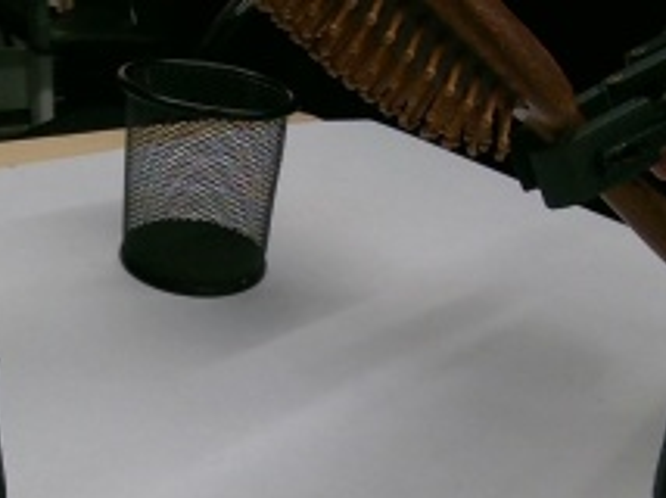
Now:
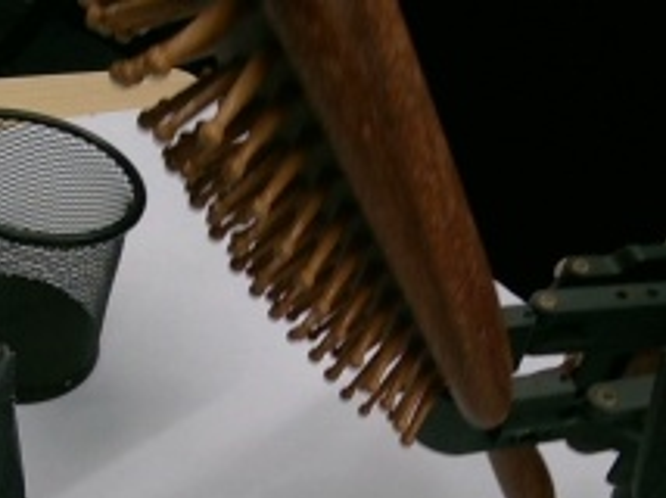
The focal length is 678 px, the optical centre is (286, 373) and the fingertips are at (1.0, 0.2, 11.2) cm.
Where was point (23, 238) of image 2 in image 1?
[210, 110]
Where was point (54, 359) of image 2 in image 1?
[231, 264]
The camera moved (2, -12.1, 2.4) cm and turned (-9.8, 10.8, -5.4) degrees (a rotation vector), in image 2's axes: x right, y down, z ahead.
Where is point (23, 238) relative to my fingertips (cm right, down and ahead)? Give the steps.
Same point in image 1: (210, 110)
Lens distortion: small
Corrected for the turn = (210, 110) rotated by (9.8, -10.8, 5.4) degrees = (98, -62)
Disparity in y = -62 - 238 = -300 px
Pixels from centre = -62 - 373 = -435 px
Depth = (focal length * move down - pixels from centre * move ahead) / disparity = (678 * (-12.1) - (-435) * 2.4) / (-300) = (-8203.8 - (-1044)) / (-300) = -7159.8 / (-300) = 23.9 cm
Right of the camera = (x - centre x) * depth / focal length = (23 - 286) * 23.9 / 678 = -9.3 cm
Down from the camera = (y - centre y) * depth / focal length = (238 - 373) * 23.9 / 678 = -4.8 cm
From the fingertips = (right, down, depth) - fingertips = (-9.3, -4.8, 23.9) - (1.0, 0.2, 11.2) = (-10.3, -5.0, 12.7) cm
Between the fingers? no
